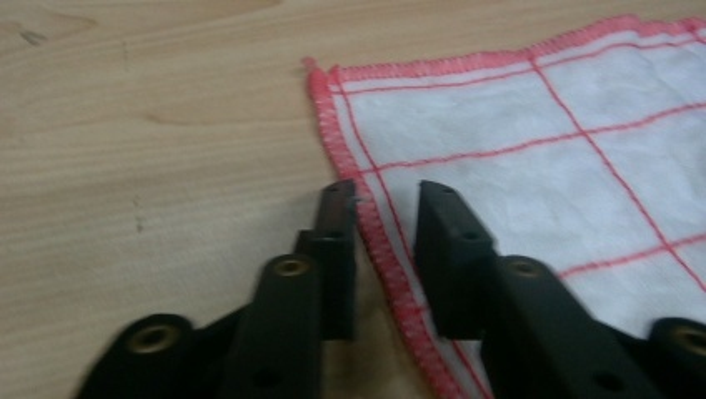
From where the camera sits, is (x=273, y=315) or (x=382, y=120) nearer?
(x=273, y=315)

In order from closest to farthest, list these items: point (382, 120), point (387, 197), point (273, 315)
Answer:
1. point (273, 315)
2. point (387, 197)
3. point (382, 120)

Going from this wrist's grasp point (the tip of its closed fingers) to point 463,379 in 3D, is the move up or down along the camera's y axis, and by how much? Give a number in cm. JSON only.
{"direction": "down", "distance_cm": 3.7}

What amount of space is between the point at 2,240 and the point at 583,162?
0.190 meters

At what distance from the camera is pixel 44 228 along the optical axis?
106 millimetres

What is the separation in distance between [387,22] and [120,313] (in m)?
0.145

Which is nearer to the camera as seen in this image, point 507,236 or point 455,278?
point 455,278

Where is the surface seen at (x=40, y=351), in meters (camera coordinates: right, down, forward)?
(-0.080, 0.039, 0.092)

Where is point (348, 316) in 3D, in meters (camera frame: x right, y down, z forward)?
(-0.001, 0.025, 0.078)

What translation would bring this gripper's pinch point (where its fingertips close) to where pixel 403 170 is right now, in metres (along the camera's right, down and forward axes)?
(0.008, -0.018, 0.011)

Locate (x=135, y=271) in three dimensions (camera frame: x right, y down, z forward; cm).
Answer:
(-6.2, 2.1, 10.3)

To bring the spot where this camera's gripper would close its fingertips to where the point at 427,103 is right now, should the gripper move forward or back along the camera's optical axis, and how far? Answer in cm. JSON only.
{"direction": "forward", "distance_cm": 2.4}

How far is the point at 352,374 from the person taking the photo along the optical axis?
96 millimetres

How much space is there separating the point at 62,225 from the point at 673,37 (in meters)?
0.258

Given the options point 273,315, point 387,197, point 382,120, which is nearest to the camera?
point 273,315

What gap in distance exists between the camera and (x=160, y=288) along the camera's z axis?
0.101 meters

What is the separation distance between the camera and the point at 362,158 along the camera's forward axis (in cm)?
12.5

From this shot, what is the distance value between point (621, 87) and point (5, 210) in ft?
0.745

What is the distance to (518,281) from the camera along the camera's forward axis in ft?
0.215

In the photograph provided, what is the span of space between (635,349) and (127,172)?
135mm

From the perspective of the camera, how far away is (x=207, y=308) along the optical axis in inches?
3.95

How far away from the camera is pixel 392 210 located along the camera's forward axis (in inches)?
4.06

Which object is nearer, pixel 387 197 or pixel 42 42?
pixel 387 197

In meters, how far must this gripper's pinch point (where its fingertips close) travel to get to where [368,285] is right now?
0.020

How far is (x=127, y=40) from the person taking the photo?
0.139 m

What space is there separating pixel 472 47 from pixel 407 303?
0.113 meters

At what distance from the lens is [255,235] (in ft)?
0.362
